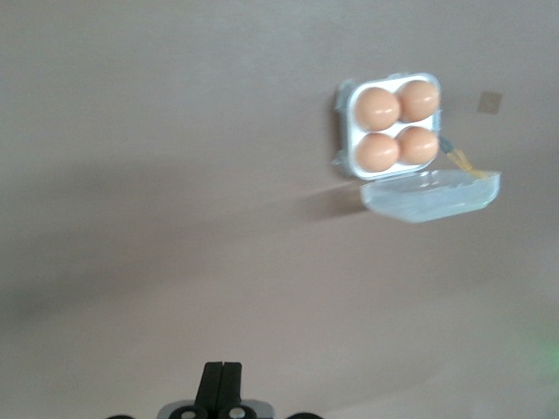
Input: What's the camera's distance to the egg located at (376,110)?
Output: 36.9cm
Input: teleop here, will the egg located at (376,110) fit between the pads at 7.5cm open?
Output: yes
